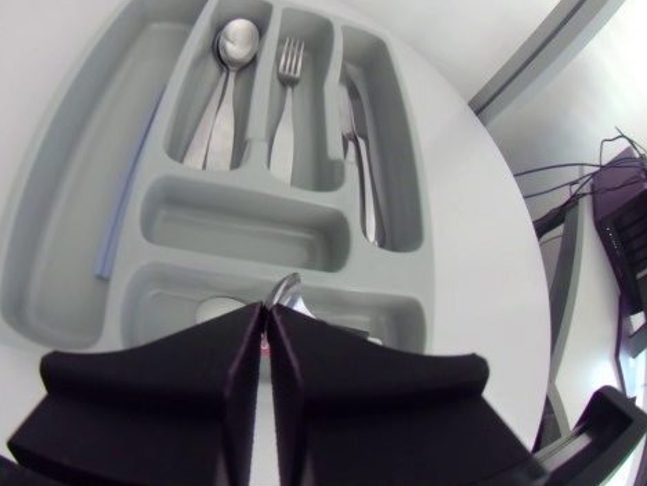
1. Does the spot at pixel (481, 6) or the spot at pixel (162, 140) sit farther from the camera?
the spot at pixel (481, 6)
2. Quick check: how far is the spot at pixel (321, 57) from the spot at pixel (162, 140)?
around 20.4 centimeters
3. How far is the spot at pixel (68, 147) located from the spot at pixel (155, 17)?
around 19.3 centimeters
4. Check whether the distance from the camera to the spot at pixel (155, 17) is below 10 centimeters. True or false?
false
5. Distance of the spot at pixel (232, 146) relative to the spot at pixel (481, 6)?
around 61.6 centimeters
6. Depth order question: does the spot at pixel (232, 146) come after the spot at pixel (187, 244) going away from the camera? True or false?
true
